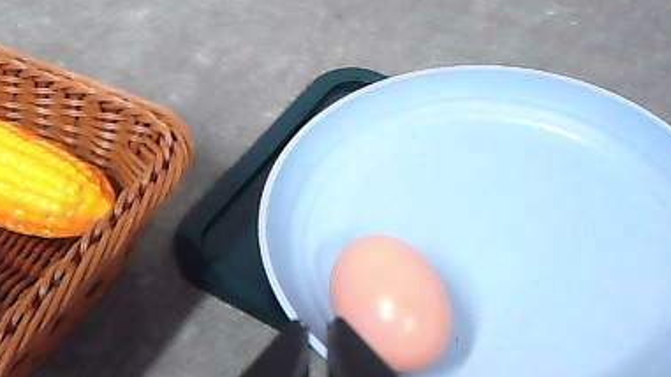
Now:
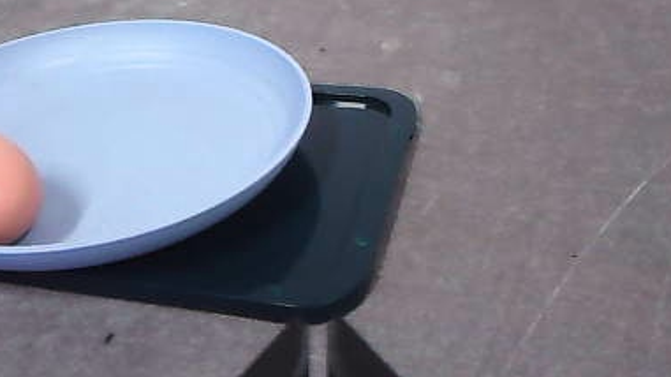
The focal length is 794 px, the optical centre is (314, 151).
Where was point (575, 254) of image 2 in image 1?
out of view
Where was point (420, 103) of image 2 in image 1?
out of view
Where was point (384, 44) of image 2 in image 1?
out of view
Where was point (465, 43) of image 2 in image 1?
out of view
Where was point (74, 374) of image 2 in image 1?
out of view
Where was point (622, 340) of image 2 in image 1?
out of view
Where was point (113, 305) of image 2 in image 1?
out of view
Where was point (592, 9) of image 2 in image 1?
out of view
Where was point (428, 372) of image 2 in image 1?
out of view
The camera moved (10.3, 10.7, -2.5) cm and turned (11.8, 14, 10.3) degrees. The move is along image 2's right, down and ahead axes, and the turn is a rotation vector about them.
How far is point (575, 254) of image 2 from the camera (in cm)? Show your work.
Match in image 1: out of view, so can't triangulate
Depth ≈ 31.4 cm
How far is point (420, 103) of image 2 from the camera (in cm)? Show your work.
Match in image 1: out of view, so can't triangulate
Depth ≈ 41.9 cm
